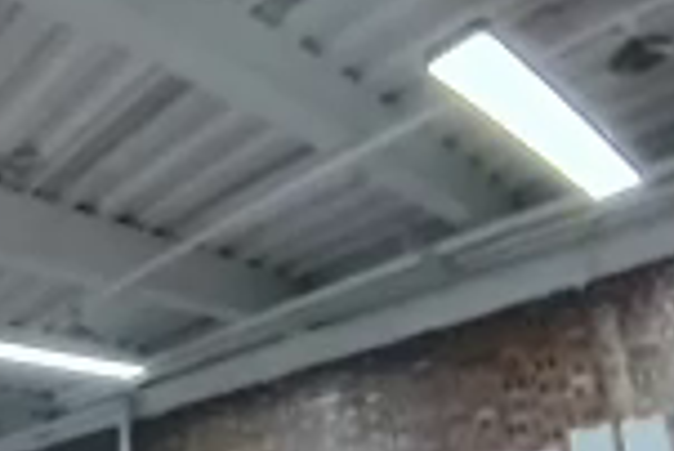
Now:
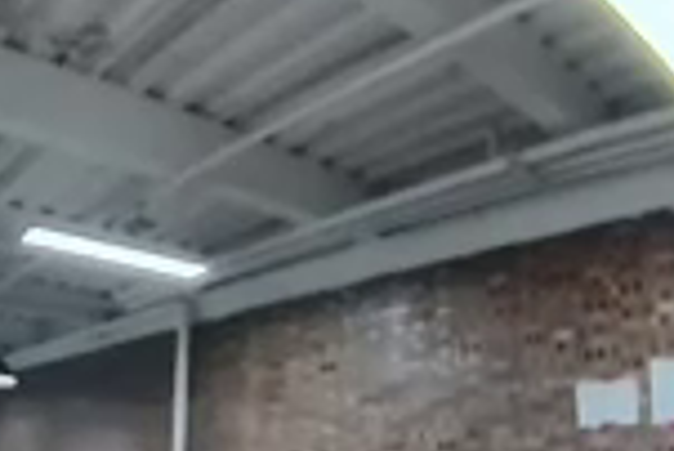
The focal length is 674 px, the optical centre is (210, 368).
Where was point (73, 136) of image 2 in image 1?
[8, 250]
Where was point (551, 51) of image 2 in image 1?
[453, 151]
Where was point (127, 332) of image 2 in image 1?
[69, 431]
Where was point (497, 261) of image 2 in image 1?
[419, 347]
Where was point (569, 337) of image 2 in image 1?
[491, 414]
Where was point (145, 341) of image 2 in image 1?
[87, 439]
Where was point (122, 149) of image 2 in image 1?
[56, 261]
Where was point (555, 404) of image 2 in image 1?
out of view
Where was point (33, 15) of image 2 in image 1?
out of view
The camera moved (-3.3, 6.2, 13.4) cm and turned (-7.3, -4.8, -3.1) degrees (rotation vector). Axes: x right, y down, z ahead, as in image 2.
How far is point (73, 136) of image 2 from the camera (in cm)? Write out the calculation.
Match in image 1: (8, 250)
Lens distortion: too large to triangulate
Estimated depth ≈ 286.4 cm
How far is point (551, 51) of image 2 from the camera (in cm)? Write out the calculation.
Match in image 1: (453, 151)
Lens distortion: too large to triangulate
Estimated depth ≈ 255.6 cm
